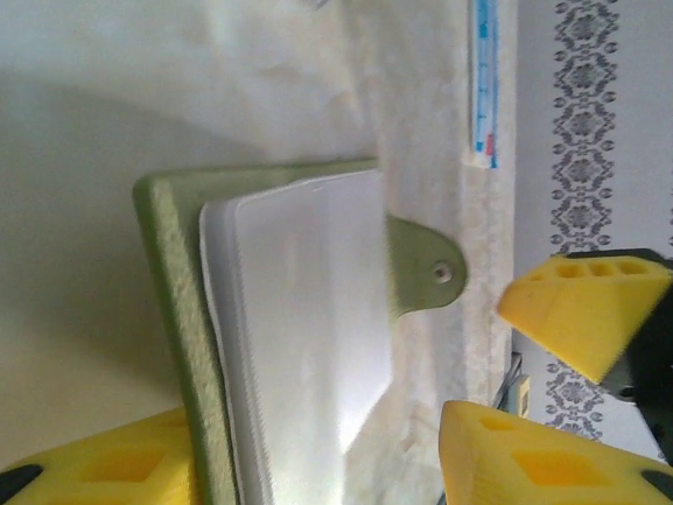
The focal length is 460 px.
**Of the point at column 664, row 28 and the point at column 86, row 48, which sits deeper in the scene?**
point at column 664, row 28

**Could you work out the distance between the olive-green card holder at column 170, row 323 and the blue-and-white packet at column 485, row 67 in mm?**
375

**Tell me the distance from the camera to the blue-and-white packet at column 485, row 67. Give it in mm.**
371

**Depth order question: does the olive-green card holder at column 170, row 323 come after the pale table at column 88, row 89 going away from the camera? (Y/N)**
N

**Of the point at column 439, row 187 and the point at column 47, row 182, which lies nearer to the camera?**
point at column 47, row 182

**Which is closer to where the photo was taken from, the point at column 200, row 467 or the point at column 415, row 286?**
point at column 200, row 467

